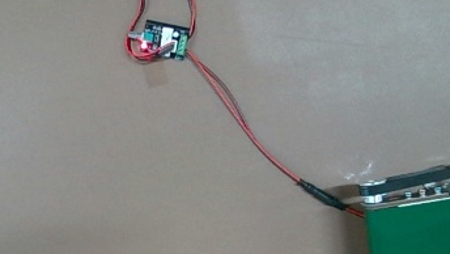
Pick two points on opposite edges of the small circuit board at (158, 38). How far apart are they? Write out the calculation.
Physical span ≈ 4.8 cm
Endpoints: (142, 35), (186, 44)
Span in the image = √((186 - 142)² + (44 - 35)²) = 45 px
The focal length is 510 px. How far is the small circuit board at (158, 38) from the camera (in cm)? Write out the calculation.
Depth = focal length · physical span / span in the image = 510 · 4.8 / 45 = 54.4 cm
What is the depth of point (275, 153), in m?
0.57
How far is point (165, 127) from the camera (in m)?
0.57
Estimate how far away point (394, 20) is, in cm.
53.8
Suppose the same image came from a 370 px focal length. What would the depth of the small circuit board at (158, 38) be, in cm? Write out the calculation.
Depth = focal length · physical span / span in the image = 370 · 4.8 / 45 = 39.5 cm
